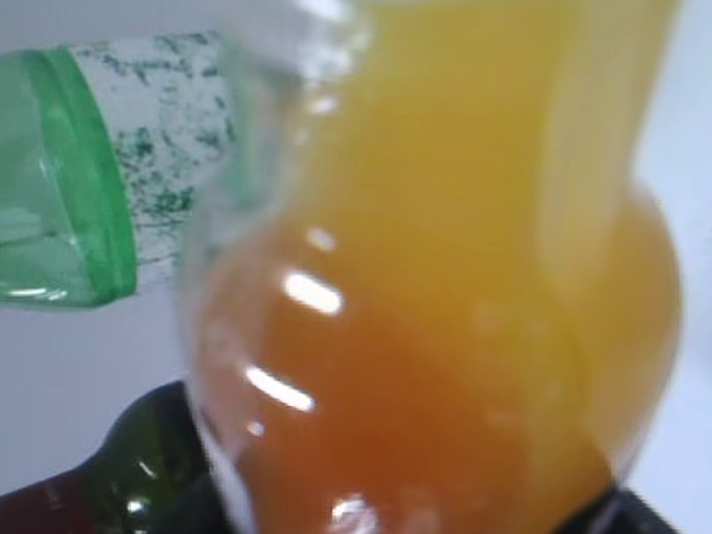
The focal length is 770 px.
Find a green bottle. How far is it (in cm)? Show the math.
Location: (50, 169)
Edges: (60, 49), (60, 305)
Size in the image = 305 - 49 = 256 px
Actual size ≈ 5.6 cm
Depth = focal length · actual size / size in the image = 770 · 5.6 / 256 = 16.8 cm
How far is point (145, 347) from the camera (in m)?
0.410
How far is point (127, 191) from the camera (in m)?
0.162
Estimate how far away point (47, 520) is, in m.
0.225
